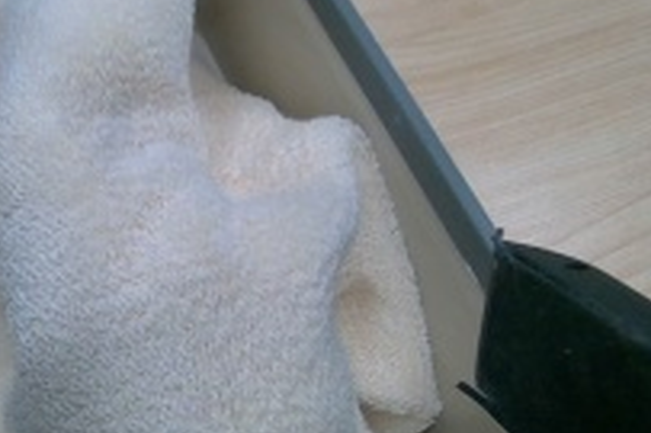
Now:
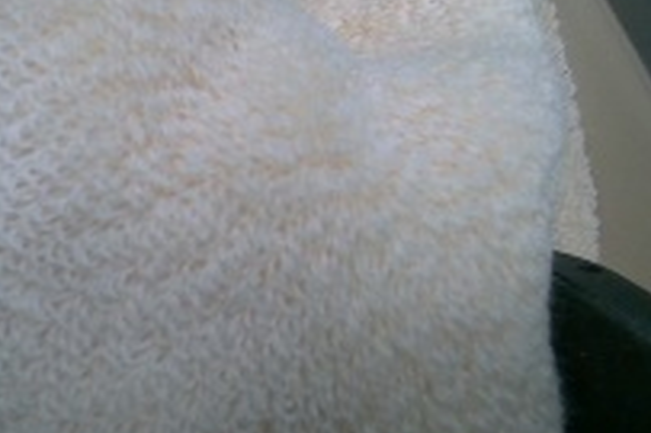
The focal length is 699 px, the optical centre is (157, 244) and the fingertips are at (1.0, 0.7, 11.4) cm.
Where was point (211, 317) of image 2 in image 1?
[150, 338]
